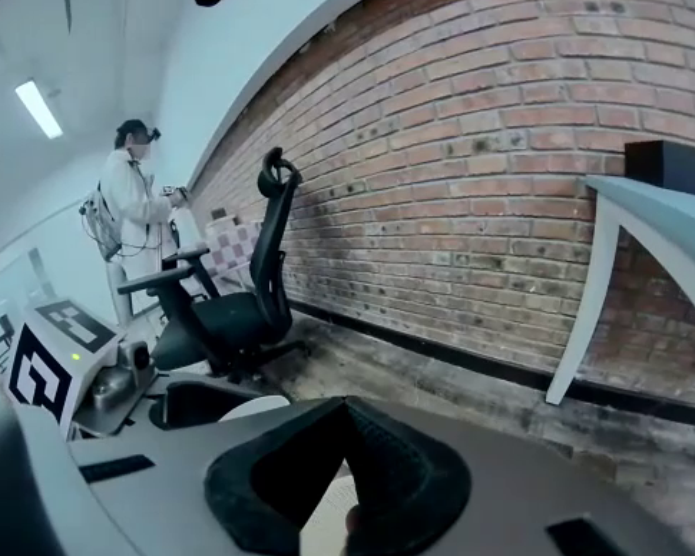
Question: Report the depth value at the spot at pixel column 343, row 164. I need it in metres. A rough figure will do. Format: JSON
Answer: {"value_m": 0.82}

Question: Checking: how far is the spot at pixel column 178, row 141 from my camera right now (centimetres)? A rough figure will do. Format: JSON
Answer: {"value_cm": 174}

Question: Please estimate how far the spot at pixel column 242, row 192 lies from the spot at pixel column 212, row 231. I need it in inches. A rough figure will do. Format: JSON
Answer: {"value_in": 17}

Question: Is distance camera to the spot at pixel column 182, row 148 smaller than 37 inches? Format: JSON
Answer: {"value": false}

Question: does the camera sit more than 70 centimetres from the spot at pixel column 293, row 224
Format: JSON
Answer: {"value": true}

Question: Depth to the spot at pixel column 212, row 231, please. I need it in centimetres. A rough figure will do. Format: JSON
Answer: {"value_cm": 163}

